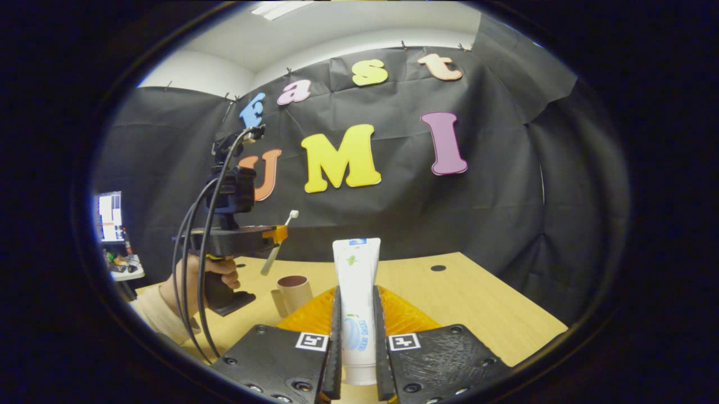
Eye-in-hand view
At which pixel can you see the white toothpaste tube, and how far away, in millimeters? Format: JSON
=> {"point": [355, 281], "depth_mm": 132}
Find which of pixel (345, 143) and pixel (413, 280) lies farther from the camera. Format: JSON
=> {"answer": "pixel (345, 143)"}
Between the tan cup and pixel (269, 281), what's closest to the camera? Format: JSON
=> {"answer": "tan cup"}
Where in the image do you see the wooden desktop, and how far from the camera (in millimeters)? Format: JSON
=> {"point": [466, 303], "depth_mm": 322}
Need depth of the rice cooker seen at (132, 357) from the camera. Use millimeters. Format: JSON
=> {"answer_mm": null}
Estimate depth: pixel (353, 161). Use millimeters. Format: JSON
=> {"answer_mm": 783}
